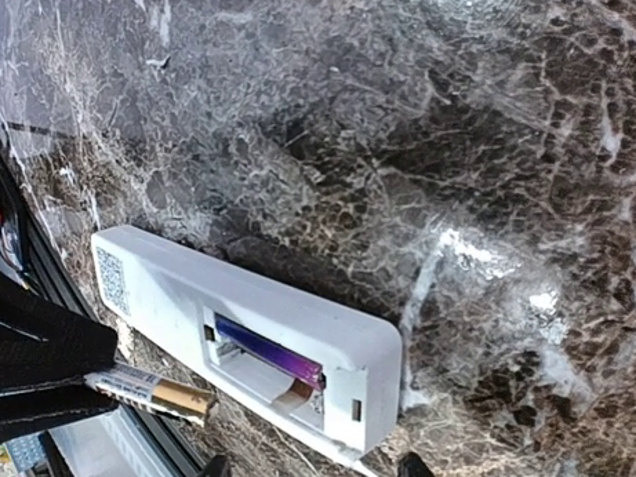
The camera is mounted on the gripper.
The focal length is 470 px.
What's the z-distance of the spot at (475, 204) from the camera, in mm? 93 millimeters.
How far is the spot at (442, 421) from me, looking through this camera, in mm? 112 millimeters.
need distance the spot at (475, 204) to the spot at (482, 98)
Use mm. 22 millimeters.
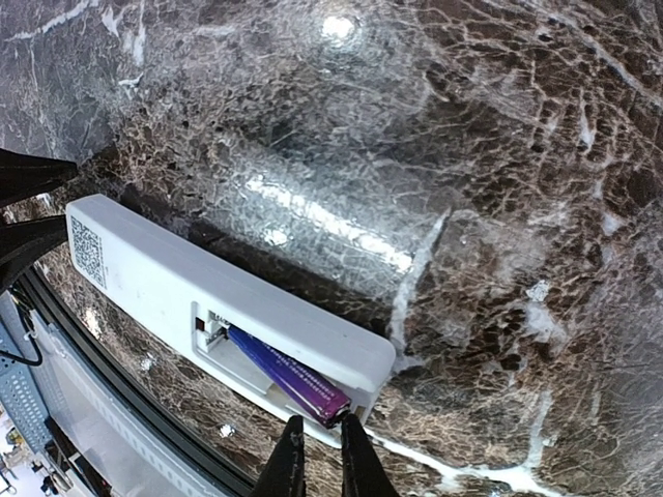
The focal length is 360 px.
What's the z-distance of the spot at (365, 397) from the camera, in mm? 89 millimeters.
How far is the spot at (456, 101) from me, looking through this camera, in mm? 72 millimeters.
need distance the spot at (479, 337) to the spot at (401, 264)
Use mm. 30 millimeters.
